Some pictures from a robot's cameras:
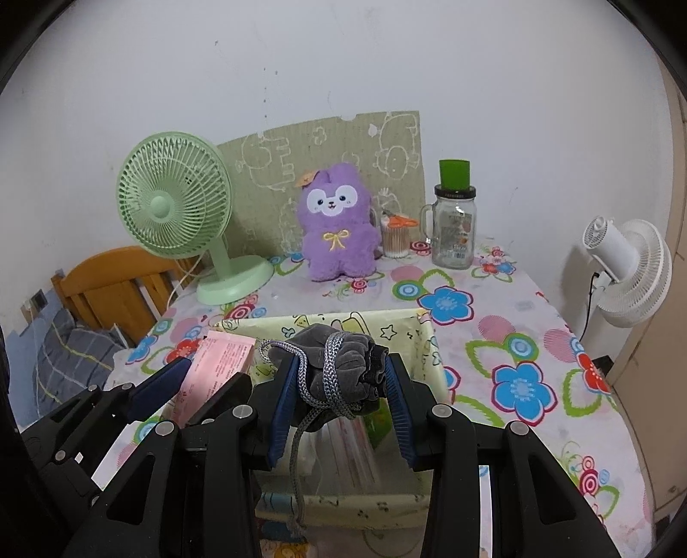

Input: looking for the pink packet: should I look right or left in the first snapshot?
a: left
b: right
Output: a
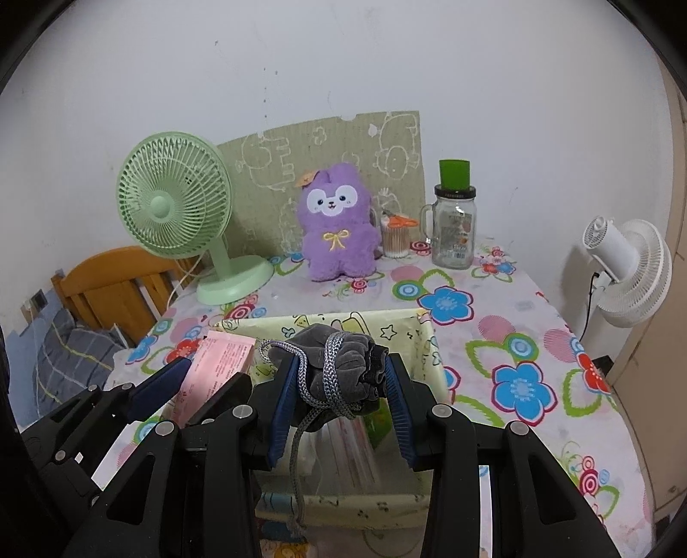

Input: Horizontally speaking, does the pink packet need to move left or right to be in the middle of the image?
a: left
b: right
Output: b
